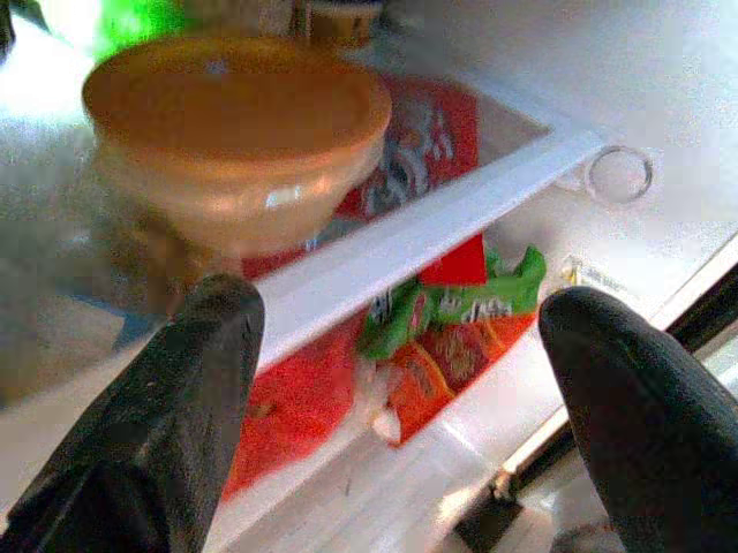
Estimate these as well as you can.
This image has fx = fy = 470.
Quick one: depth of pixel [652, 342], in millimeters? Tell me briefly.
Roughly 73 mm.
How far is pixel [415, 129] from me, looking through this camera, in millimeters? Tell me briefly.
364 mm.
Please report the distance between the lens and pixel [213, 409]. (Unit: millimeters) Tell me briefly.
It's 73 mm away.
Please report the distance between the lens and pixel [473, 326]. (Unit: millimeters) Tell me briefly.
It's about 413 mm away.
Is pixel [388, 197] nearer to the point the photo was taken from than pixel [224, 375]? Return a boolean.
False
Not the pixel distance, the real one: how far is pixel [473, 326] from pixel [213, 409], in millimeters? Tell me briefly.
They're about 359 mm apart.
Judging from the image, how far is pixel [415, 129] from pixel [224, 375], in millimeters? Tell me briefly.
Somewhere around 320 mm.
Please report the distance between the lens and pixel [604, 271]. (Unit: millimeters) Tell me briefly.
It's roughly 401 mm from the lens.
